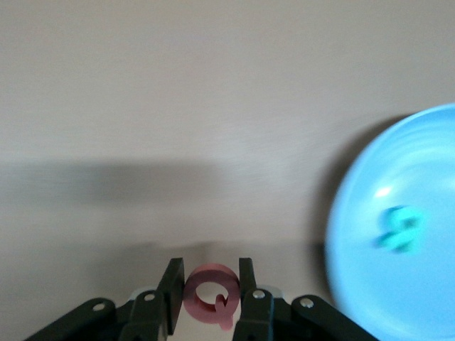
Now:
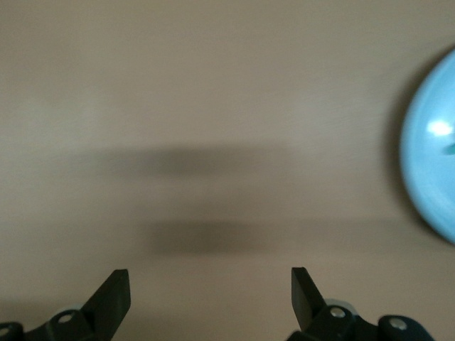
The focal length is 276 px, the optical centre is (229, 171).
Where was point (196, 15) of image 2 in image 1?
[72, 57]
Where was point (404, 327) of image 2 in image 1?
on the gripper
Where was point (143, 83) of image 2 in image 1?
out of view
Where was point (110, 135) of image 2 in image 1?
out of view
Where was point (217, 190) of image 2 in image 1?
[90, 294]
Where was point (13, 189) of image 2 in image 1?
out of view
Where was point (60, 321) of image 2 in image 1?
on the gripper
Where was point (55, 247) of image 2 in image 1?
out of view
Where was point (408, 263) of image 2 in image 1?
out of view
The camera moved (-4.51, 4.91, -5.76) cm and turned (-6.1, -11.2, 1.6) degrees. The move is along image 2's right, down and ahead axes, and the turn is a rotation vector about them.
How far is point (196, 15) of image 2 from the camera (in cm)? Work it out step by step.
Same point in image 1: (72, 57)
Lens distortion: small
Corrected for the turn = (72, 57) rotated by (6.1, 11.2, -1.6) degrees = (128, 36)
Shift in x = 128 - 196 = -68 px
Pixels from centre = 128 - 229 = -101 px
Depth = (focal length * move right - pixels from centre * move ahead) / shift = (276 * (-4.51) - (-101) * (-5.76)) / (-68) = (-1244.76 - 581.76) / (-68) = -1826.52 / (-68) = 26.9 cm
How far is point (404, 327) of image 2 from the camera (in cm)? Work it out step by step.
Same point in image 1: it moves with the camera, so can't triangulate
Depth by eye ≈ 9.2 cm
